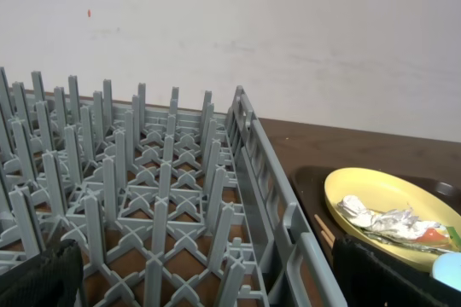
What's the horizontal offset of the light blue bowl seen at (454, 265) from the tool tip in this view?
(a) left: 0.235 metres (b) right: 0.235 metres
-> b
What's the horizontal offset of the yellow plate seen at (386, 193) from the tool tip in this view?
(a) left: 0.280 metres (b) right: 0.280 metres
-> b
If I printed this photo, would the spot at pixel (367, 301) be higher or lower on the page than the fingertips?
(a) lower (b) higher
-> a
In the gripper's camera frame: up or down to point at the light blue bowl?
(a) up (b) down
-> b
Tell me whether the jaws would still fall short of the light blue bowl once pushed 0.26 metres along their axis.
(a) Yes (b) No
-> b
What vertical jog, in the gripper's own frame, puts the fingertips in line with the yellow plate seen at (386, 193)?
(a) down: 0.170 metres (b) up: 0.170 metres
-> a
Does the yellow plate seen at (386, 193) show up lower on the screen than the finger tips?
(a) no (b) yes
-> a
